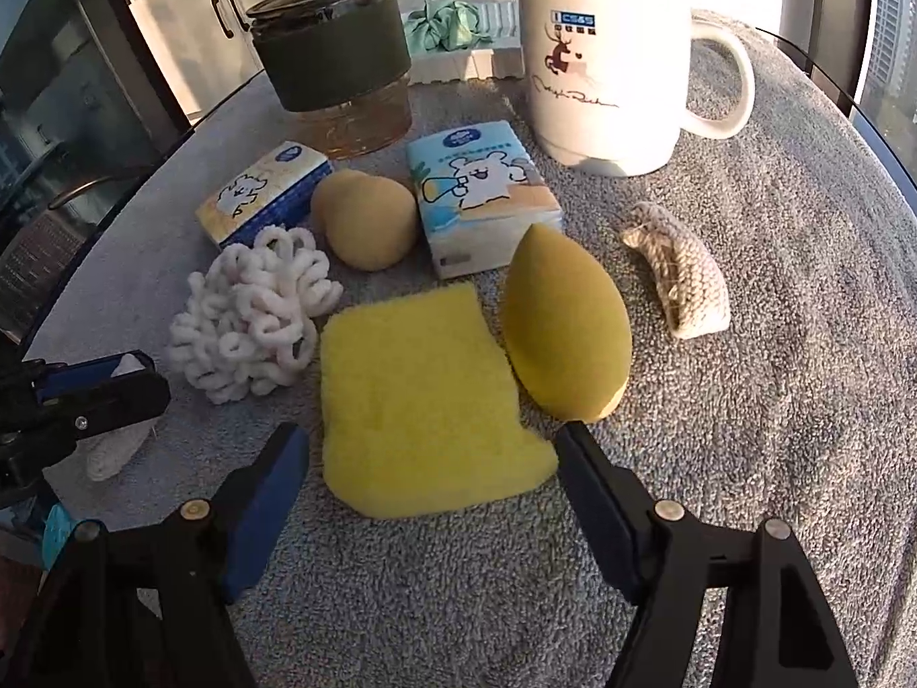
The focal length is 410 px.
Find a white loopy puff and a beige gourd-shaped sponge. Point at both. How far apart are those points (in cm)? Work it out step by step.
White loopy puff: pixel (253, 325), depth: about 13.2 cm
Beige gourd-shaped sponge: pixel (364, 220), depth: about 15.4 cm
Difference in the image plane: about 5.3 cm
Depth difference = 15.4 - 13.2 = 2.2 cm
Distance = sqrt(difference in the image plane^2 + depth difference^2) = sqrt(5.3^2 + 2.2^2) = 5.7 cm
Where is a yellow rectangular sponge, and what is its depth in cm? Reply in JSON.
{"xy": [421, 412], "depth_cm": 10.9}
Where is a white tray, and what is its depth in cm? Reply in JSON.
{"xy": [482, 59], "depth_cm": 25.6}
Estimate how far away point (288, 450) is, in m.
0.098
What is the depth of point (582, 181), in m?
0.188
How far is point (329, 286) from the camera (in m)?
0.154
